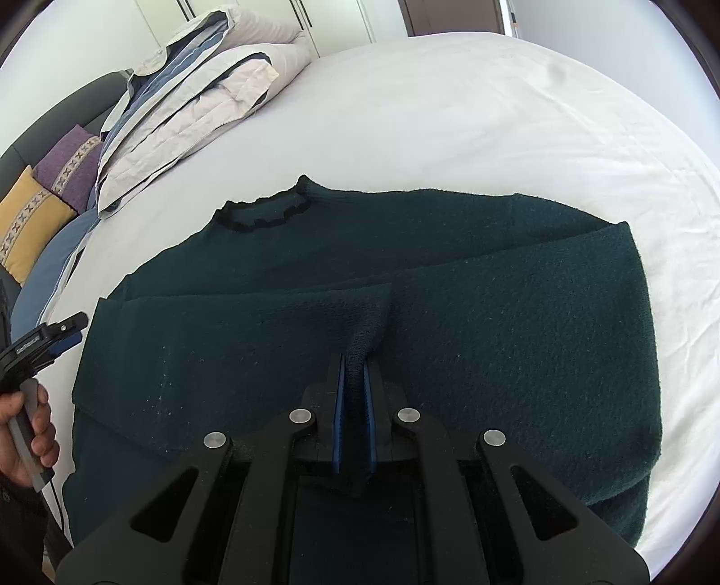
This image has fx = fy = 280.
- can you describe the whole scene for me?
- a dark green long-sleeved top is laid out on a bed with a white sheet, its sleeves folded across the front, and a black gripper is reaching in over it. at the far left there's a bunched-up striped duvet plus a purple and a yellow cushion, and a hand is holding another gripper-like device at the left edge. pale cupboards and a brown door are in the background.
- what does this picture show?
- a black gripper with blue-lined fingers over a dark green long-sleeved top that's spread out on a white bed.
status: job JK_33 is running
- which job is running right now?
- JK_33
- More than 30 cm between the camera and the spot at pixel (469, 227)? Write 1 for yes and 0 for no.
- 0
